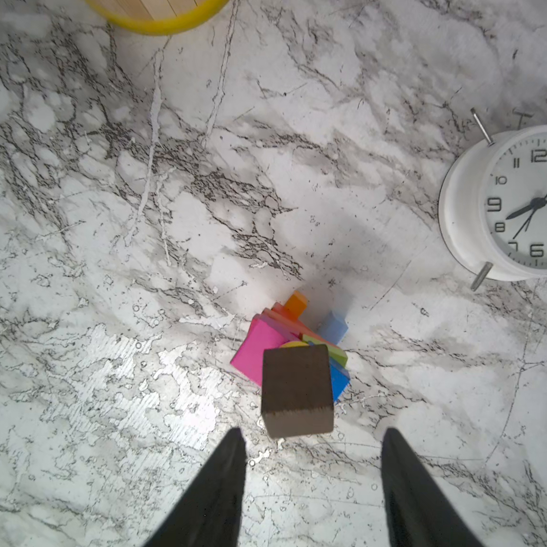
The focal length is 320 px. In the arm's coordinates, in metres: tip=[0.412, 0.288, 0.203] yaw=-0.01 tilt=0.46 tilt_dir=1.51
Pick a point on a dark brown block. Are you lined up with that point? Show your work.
Dark brown block: at (298, 410)
Spot straight below the gripper: (310, 399)
Error right in the image ≈ -0.005 m
Error up in the image ≈ -0.003 m
Image right, in the arm's axes = (cos(yaw), sin(yaw)) = (cos(-0.01), sin(-0.01)) = (1.000, -0.010)
Image up, in the arm's axes = (-sin(yaw), cos(yaw)) = (0.010, 1.000)
Move = error right * image right + error up * image up = -0.005 * (1.000, -0.010) + (-0.003) * (0.010, 1.000) = (-0.005, -0.003) m
New position = tip + move = (0.412, 0.288) + (-0.005, -0.003) = (0.407, 0.285) m
Distance to move = sqrt((-0.005)^2 + (-0.003)^2) = 0.006 m
Lined up (within 0.02 m)? 0.006 < 0.02, so yes
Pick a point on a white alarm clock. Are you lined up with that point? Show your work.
White alarm clock: at (530, 187)
Spot straight below the gripper: (310, 399)
Error right in the image ≈ 0.165 m
Error up in the image ≈ 0.103 m
Image right, in the arm's axes = (cos(yaw), sin(yaw)) = (cos(-0.01), sin(-0.01)) = (1.000, -0.010)
Image up, in the arm's axes = (-sin(yaw), cos(yaw)) = (0.010, 1.000)
Move = error right * image right + error up * image up = 0.165 * (1.000, -0.010) + 0.103 * (0.010, 1.000) = (0.166, 0.101) m
New position = tip + move = (0.412, 0.288) + (0.166, 0.101) = (0.578, 0.389) m
Distance to move = sqrt(0.166^2 + 0.101^2) = 0.194 m
Lined up (within 0.02 m)? 0.194 >= 0.02, so no
